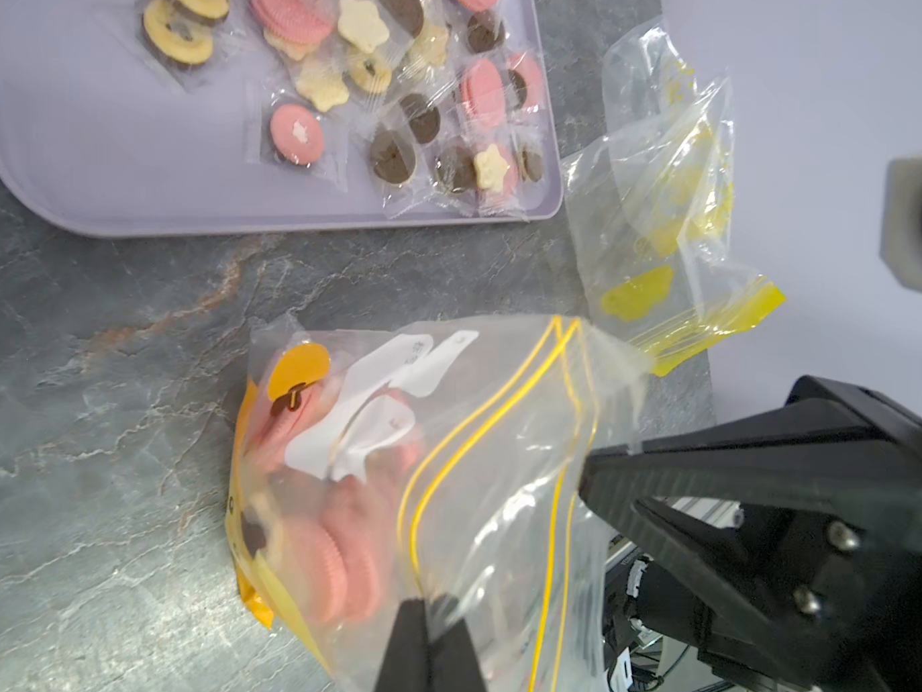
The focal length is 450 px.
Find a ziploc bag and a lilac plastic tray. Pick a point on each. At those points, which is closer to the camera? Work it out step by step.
Ziploc bag: pixel (674, 294), depth ~ 39.3 cm
Lilac plastic tray: pixel (119, 154), depth ~ 21.0 cm
Compare the depths: 21.0 < 39.3
Answer: lilac plastic tray
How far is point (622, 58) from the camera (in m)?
0.405
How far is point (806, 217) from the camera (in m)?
0.541
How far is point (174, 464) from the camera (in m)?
0.221
